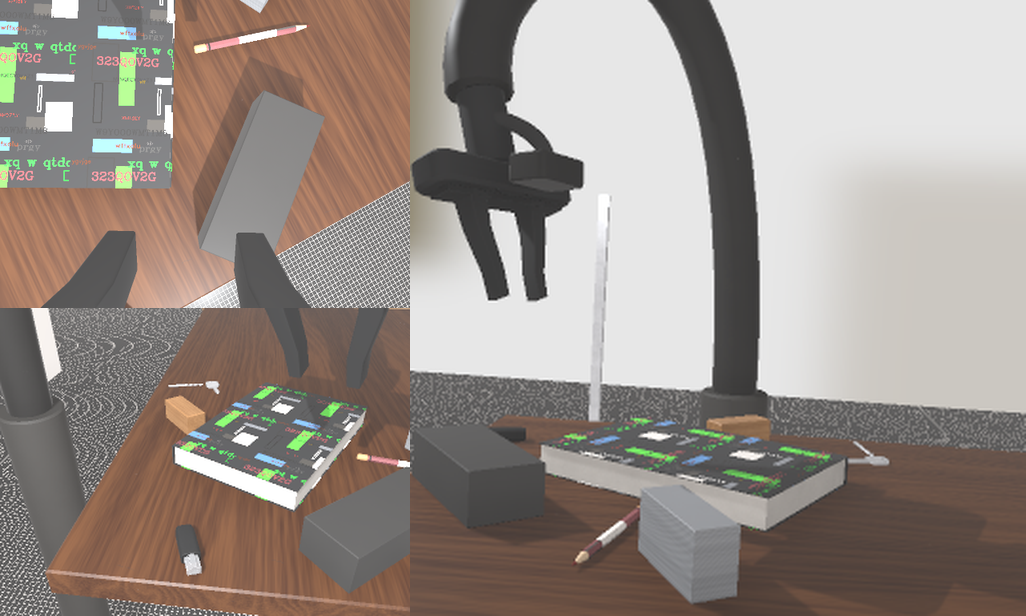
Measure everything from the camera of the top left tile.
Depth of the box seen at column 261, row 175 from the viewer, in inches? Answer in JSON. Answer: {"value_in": 8.2}
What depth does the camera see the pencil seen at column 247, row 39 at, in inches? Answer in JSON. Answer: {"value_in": 9.9}
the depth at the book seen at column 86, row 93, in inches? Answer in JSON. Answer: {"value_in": 8.6}
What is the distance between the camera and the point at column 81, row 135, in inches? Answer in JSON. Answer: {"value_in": 8.5}
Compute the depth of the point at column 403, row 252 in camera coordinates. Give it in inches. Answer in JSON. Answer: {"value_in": 39.6}
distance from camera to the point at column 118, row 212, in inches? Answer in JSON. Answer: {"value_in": 9.3}
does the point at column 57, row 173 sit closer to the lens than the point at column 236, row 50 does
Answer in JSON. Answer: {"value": true}
